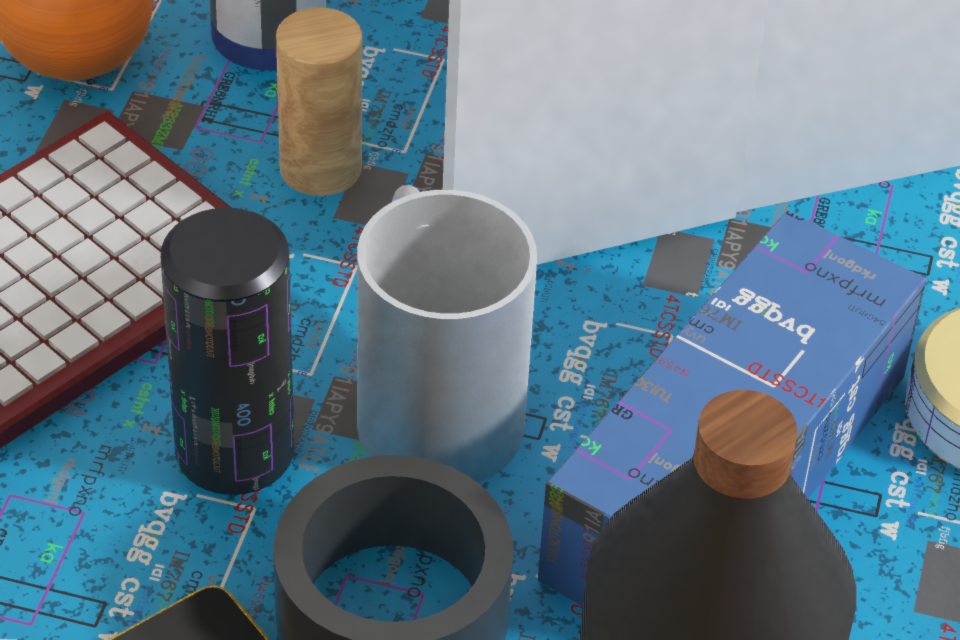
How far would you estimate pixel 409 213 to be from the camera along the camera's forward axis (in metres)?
1.156

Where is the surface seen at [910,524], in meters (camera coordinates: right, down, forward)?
(0.191, 0.091, 1.181)

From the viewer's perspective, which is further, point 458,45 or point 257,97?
point 257,97

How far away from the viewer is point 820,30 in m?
1.235

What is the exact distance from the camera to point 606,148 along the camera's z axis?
123.5 centimetres

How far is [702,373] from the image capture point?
3.759 ft

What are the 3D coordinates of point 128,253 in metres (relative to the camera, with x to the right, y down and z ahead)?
(-0.165, -0.031, 1.253)

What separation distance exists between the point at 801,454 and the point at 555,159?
188mm

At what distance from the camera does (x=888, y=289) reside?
1184 millimetres

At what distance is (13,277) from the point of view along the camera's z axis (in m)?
1.240

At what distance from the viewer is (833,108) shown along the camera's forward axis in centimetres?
127.7

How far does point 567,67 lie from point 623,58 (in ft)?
0.089

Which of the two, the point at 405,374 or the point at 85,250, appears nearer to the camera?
the point at 405,374

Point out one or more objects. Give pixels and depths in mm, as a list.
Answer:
- mug (438, 359): 1122 mm

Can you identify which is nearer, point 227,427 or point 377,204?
point 227,427

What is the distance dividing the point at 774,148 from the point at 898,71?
0.227 ft

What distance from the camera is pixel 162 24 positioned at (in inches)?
54.69

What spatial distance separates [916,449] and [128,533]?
357mm
